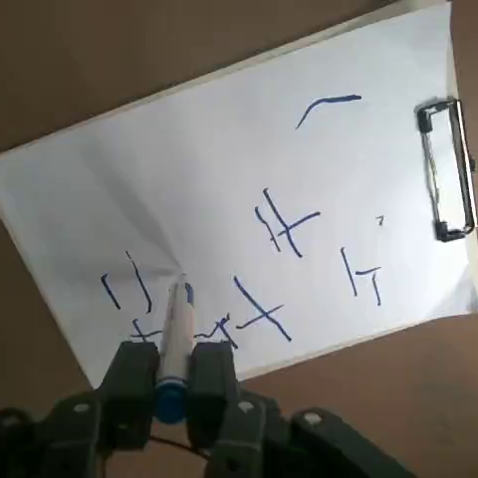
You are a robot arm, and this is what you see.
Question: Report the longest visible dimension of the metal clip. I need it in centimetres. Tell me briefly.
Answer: At full length, the metal clip measures close to 9.7cm.

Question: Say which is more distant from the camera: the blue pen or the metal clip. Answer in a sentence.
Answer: Ranking the blue pen and the metal clip by depth, the farther comes out as the metal clip.

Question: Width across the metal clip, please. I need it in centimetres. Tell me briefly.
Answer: In reality, the metal clip is 3.2cm wide.

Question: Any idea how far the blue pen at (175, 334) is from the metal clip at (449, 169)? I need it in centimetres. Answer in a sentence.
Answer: Going straight from the blue pen to the metal clip covers 22.1cm.

